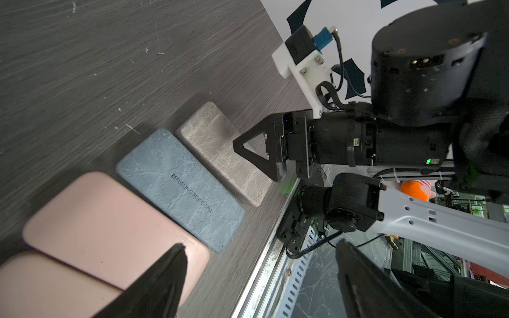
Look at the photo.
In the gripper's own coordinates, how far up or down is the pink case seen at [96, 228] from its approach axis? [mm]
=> down 44
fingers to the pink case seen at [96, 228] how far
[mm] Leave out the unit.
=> 166
